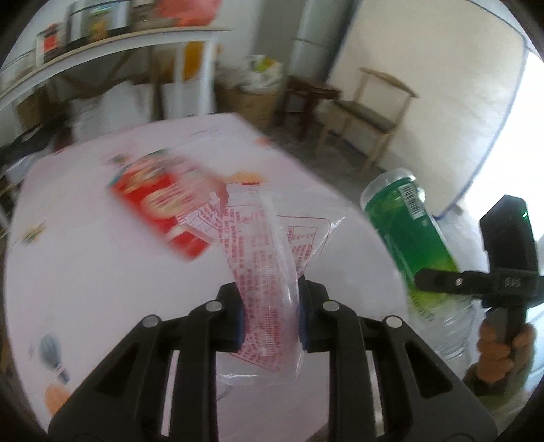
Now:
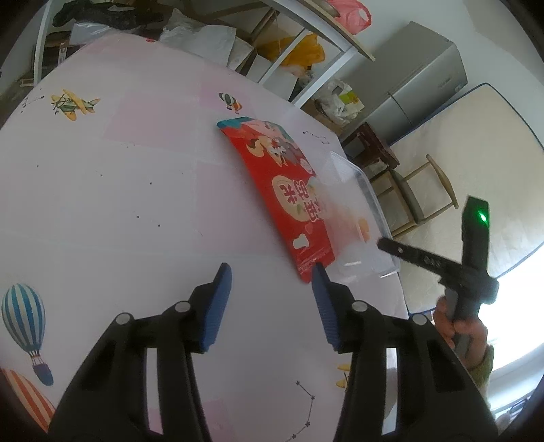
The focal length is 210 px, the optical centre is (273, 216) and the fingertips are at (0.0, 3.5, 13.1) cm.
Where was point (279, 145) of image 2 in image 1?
[156, 167]
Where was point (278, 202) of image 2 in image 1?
[150, 214]
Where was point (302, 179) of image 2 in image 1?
[179, 179]
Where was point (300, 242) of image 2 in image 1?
[174, 233]
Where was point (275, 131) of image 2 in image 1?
[153, 158]
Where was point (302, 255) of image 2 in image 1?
[179, 242]
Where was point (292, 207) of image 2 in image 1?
[164, 210]
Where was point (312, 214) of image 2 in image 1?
[189, 202]
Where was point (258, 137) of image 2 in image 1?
[135, 175]
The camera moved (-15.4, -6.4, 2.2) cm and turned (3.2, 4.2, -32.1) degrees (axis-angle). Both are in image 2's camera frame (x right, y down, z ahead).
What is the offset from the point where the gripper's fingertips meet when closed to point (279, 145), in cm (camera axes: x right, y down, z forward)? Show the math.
In image 1: (156, 167)
Lens distortion: too large to triangulate
Depth ~ 26.0 cm
Right of the camera ~ 0.9 cm
Down from the camera ~ -9.1 cm
Offset = (right, down, depth) - fingertips = (0.9, -9.1, 26.0) - (0.0, 3.5, 13.1) = (0.9, -12.6, 12.9) cm
Would closing now pinch that exact spot? no
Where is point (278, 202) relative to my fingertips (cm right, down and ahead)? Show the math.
In image 1: (150, 214)
Lens distortion: too large to triangulate
Depth ~ 20.1 cm
Right of the camera = (x - centre x) * depth / focal length = (278 - 273) * 20.1 / 210 = 0.5 cm
Down from the camera = (y - centre y) * depth / focal length = (202 - 216) * 20.1 / 210 = -1.3 cm
Offset = (right, down, depth) - fingertips = (0.5, -1.3, 20.1) - (0.0, 3.5, 13.1) = (0.5, -4.8, 7.0) cm
Would closing now pinch that exact spot? no
